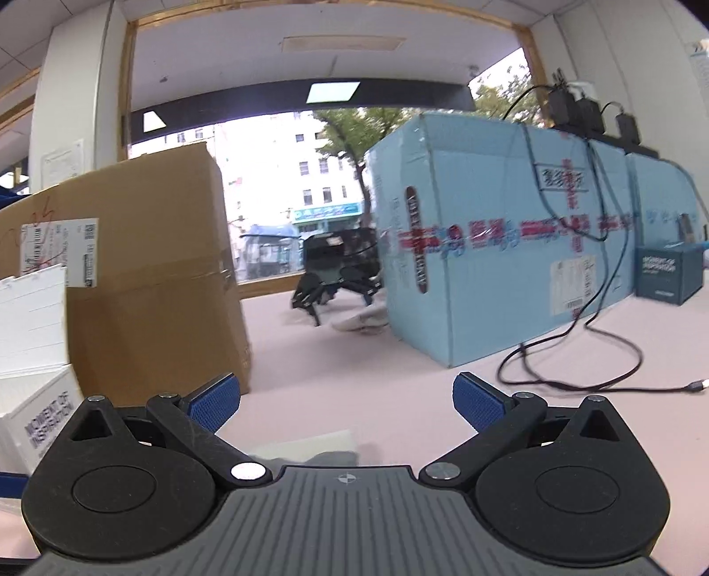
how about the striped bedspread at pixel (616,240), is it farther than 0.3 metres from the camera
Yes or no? No striped bedspread in view, so I can't say.
Locate a black gadget and estimate the distance from the camera (metres). (336,275), 0.68 metres
